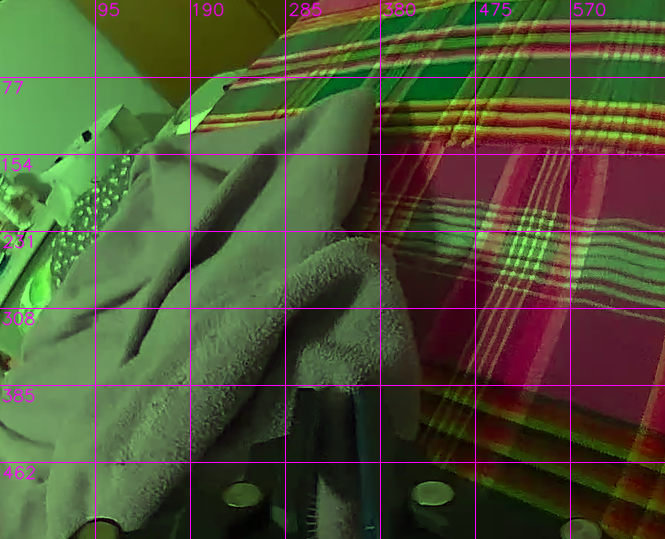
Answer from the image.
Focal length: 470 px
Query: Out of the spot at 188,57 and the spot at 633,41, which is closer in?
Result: Going with the spot at 633,41.
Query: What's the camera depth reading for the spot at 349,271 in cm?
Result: Maybe 14.0 cm.
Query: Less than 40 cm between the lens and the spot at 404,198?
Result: yes
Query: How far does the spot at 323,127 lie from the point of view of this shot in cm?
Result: Looks like 22.2 cm.
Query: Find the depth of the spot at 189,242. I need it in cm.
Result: Around 22.7 cm.
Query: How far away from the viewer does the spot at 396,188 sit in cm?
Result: It's roughly 20.9 cm from the lens.
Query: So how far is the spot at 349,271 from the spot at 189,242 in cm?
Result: Around 11.6 cm, point to point.
